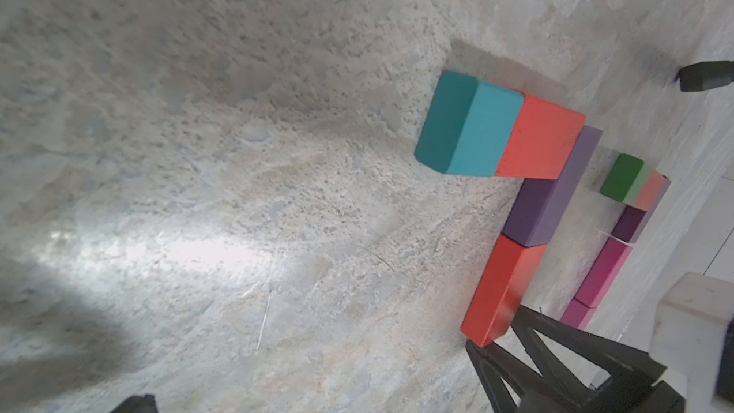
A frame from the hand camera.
left-right and up-down from the gripper axis to the teal block at 467,131: 0.040 m to the right, 0.049 m up
end effector lateral offset to the red square block at 542,138: 0.080 m to the right
jaw tips to the red square block at 542,138 forward along the gripper's pointing direction: 0.083 m
